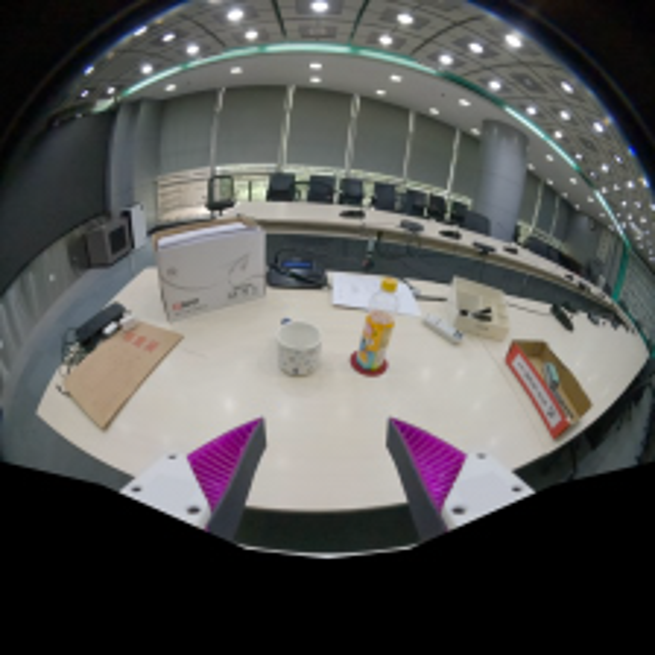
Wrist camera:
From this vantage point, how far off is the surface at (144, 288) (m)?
approximately 0.80 m
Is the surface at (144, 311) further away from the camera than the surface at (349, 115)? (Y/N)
N
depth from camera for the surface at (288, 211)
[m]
approximately 2.06 m
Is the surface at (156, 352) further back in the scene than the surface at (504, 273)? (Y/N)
N
